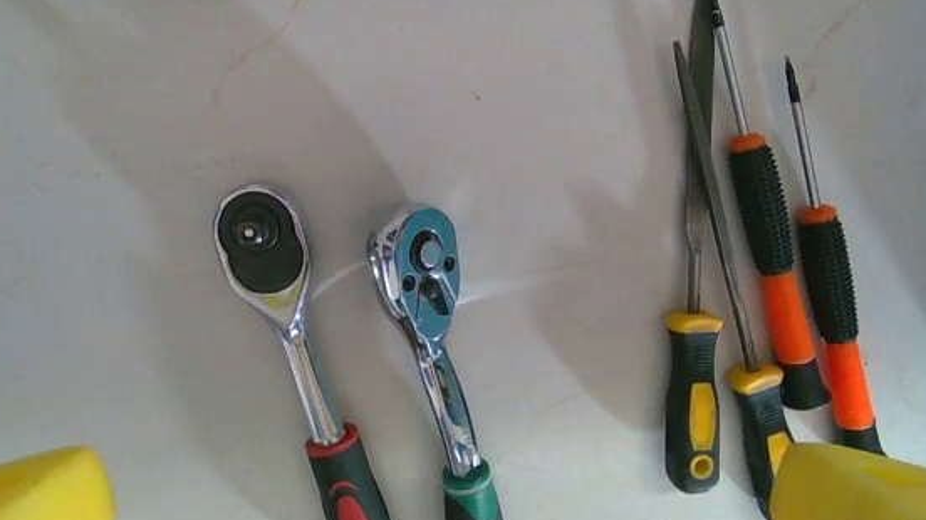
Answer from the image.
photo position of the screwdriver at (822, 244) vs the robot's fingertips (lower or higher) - Higher.
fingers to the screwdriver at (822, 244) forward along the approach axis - 12 centimeters.
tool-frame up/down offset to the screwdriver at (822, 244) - Down by 2 centimeters.
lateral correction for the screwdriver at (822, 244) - Right.
